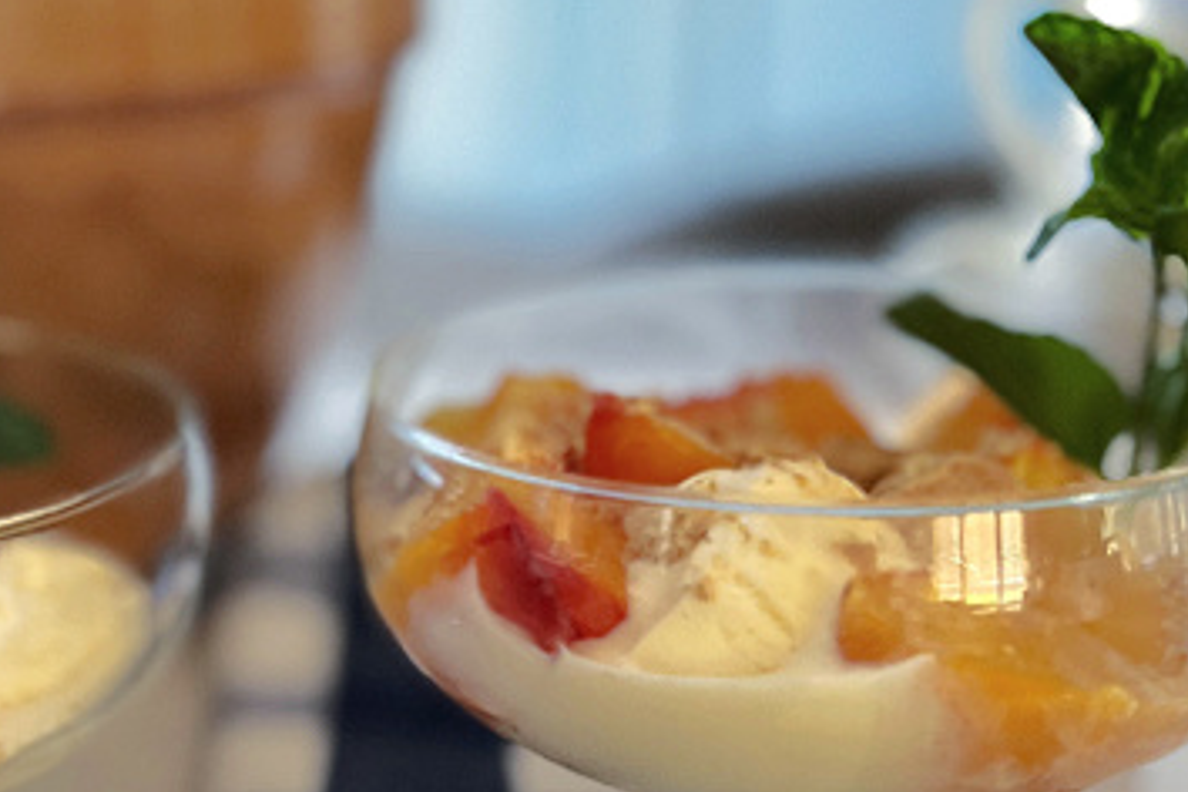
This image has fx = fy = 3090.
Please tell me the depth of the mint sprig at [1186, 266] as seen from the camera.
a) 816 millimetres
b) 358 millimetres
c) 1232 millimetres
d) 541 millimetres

b)

